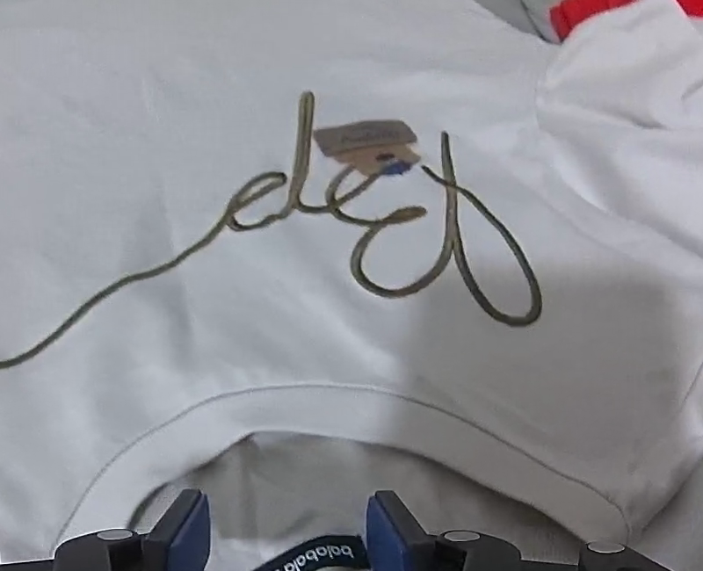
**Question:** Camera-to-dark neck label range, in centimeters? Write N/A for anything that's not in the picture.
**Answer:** 16.7

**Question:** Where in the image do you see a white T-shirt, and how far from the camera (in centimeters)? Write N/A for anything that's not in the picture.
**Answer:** 134,201, 29.2 cm

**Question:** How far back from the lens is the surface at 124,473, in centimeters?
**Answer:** 18.8

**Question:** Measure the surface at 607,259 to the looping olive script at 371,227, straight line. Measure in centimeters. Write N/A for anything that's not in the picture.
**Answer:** 10.0

